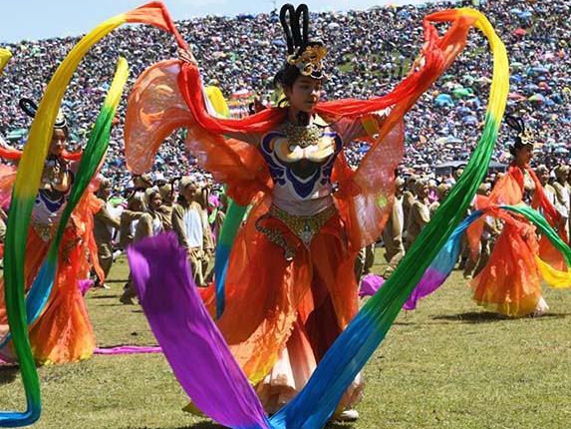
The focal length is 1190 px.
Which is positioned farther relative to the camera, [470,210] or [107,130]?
[470,210]

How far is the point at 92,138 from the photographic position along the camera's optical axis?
6.83 m

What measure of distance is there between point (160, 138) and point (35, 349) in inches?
136

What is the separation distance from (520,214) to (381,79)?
5251 cm

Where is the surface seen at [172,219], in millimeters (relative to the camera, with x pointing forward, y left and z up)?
(15925, 1505, -73)

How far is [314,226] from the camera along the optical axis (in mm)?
7031

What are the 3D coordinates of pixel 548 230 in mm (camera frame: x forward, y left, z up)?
(10969, -2433, -152)

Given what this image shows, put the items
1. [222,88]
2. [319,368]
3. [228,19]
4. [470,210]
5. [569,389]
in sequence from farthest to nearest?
1. [228,19]
2. [222,88]
3. [470,210]
4. [569,389]
5. [319,368]

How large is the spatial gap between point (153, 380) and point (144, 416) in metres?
1.45

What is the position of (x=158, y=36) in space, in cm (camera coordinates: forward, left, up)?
(7091, 755, 1061)

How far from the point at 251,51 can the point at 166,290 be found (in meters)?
64.5

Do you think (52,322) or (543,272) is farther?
(543,272)

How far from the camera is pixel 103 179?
1505cm

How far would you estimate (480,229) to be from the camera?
13434 millimetres

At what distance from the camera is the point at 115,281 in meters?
20.2

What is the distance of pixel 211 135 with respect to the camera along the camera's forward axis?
7095 mm

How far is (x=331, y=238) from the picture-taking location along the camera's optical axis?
23.4 ft

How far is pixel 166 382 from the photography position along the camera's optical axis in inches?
340

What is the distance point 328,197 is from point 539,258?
19.0 ft

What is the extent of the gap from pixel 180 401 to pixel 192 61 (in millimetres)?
2232

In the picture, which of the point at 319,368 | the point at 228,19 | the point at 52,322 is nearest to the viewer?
the point at 319,368

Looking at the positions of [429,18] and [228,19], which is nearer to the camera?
[429,18]

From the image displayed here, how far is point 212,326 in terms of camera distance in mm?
5455
